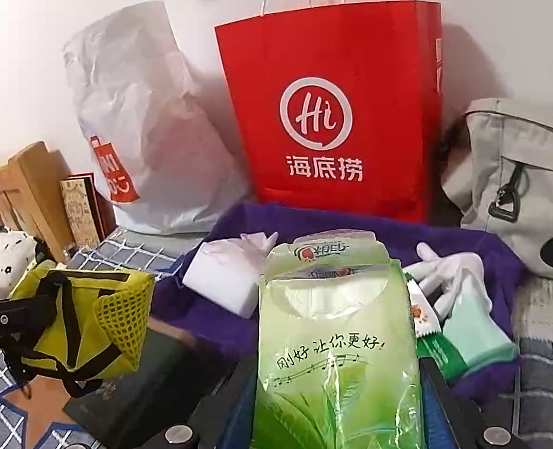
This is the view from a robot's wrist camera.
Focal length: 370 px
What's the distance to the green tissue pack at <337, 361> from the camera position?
around 9.8 cm
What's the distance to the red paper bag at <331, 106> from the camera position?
around 36.7 cm
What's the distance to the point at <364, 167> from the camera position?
around 38.7 cm
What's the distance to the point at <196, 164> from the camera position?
around 46.7 cm
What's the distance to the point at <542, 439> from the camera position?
around 17.9 cm
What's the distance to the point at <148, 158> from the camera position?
around 42.5 cm
